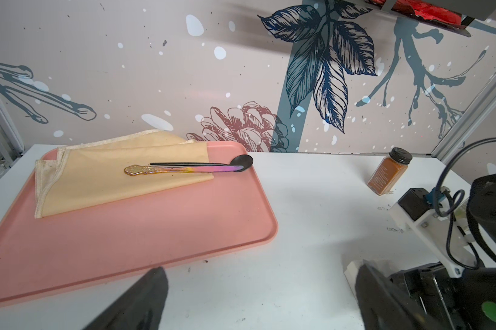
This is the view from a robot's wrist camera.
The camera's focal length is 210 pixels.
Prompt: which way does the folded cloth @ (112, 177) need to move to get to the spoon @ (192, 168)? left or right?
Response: Right.

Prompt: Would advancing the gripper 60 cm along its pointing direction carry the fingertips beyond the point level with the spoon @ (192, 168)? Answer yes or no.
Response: Yes.

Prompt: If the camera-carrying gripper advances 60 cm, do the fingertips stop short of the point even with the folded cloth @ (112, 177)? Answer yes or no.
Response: No.

